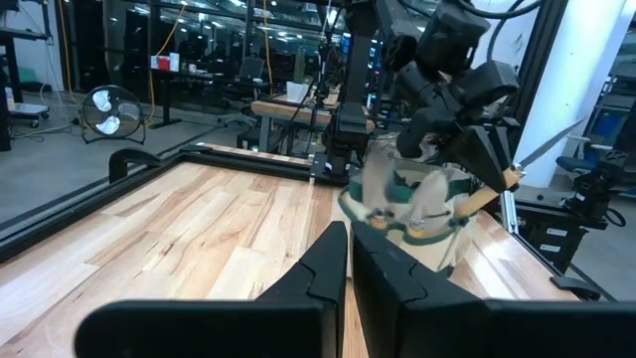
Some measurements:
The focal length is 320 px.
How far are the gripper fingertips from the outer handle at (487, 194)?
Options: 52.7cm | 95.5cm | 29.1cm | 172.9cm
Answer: 29.1cm
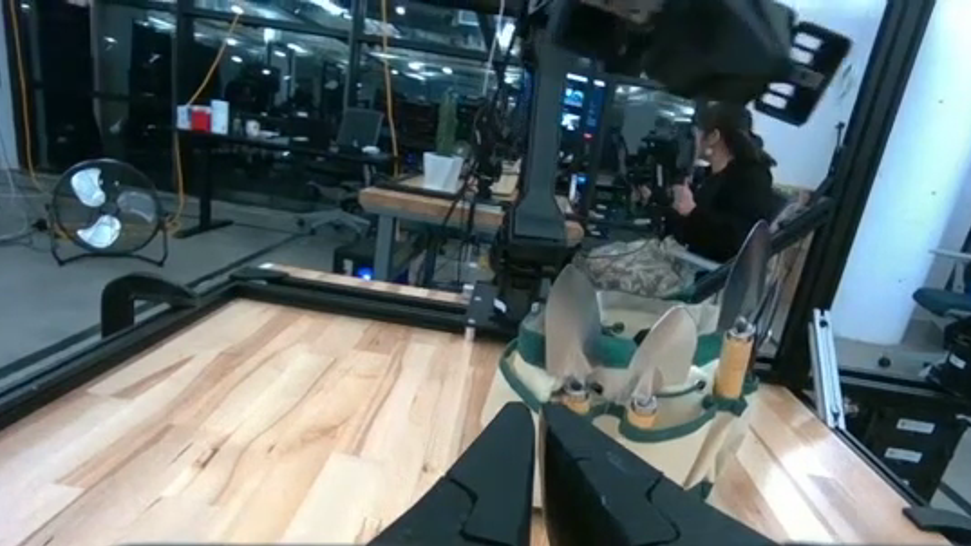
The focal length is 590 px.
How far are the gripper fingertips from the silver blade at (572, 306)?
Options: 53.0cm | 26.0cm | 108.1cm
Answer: 26.0cm
